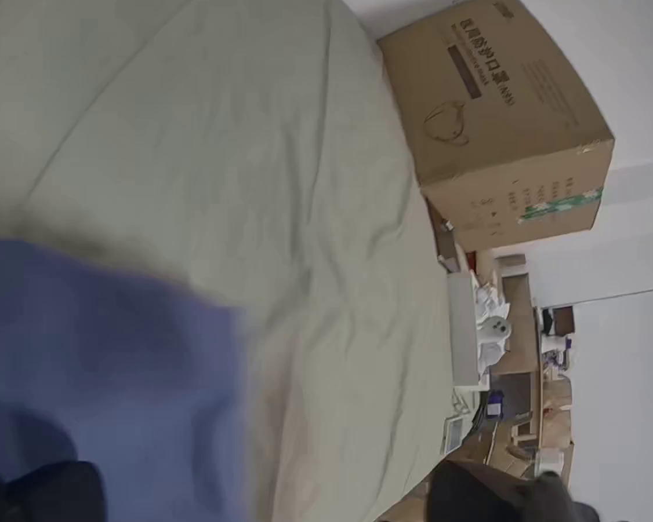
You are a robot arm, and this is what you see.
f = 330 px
* **the surface at column 240, row 487 depth (from camera):** 177 millimeters.
* **closer one (the surface at column 360, row 375, the surface at column 472, row 58):** The surface at column 360, row 375.
* **the surface at column 471, row 406 vs the surface at column 137, row 479 closest:** The surface at column 137, row 479.
* **lens-to-surface at column 281, row 324 distance:** 254 millimeters.
* **viewer distance to the surface at column 22, row 212:** 114 millimeters.
